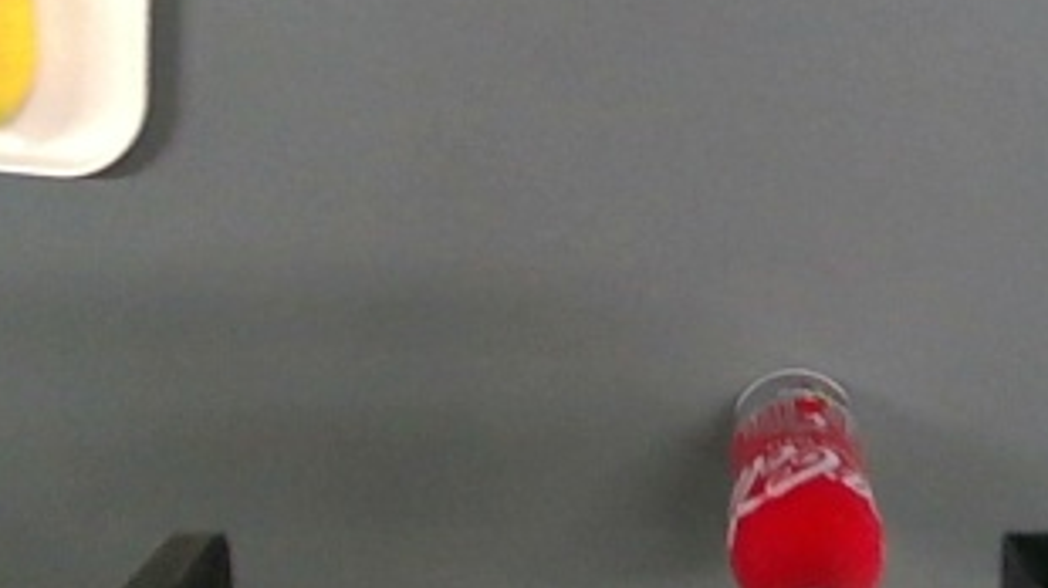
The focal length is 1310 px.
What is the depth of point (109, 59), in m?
0.523
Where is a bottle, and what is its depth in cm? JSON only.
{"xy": [809, 545], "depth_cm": 39.1}
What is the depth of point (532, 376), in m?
0.533
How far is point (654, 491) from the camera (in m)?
0.536
